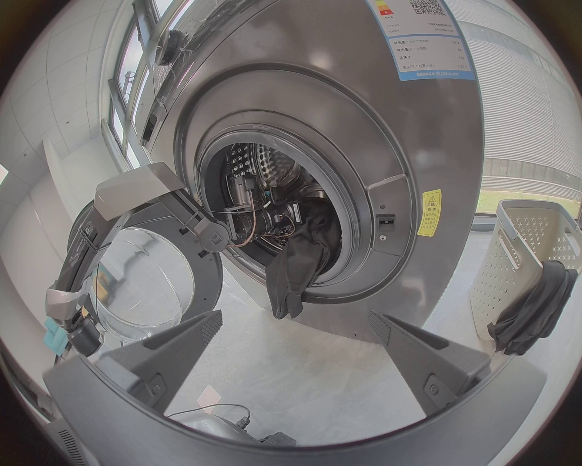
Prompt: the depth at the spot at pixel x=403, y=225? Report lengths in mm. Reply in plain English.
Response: Relative to the camera, the spot at pixel x=403, y=225 sits at a depth of 150 millimetres.

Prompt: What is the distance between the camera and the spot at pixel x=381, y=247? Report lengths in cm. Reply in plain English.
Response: Looking through the camera, the spot at pixel x=381, y=247 is about 18.5 centimetres away.

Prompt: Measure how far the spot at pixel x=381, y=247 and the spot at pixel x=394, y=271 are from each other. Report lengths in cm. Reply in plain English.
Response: From the spot at pixel x=381, y=247 to the spot at pixel x=394, y=271 it is 4.6 centimetres.

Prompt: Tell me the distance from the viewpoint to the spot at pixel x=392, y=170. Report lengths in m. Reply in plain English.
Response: The camera is separated from the spot at pixel x=392, y=170 by 0.124 metres.

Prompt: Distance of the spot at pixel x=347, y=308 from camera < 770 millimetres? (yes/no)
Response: yes

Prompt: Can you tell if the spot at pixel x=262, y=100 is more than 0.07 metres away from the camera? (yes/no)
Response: yes

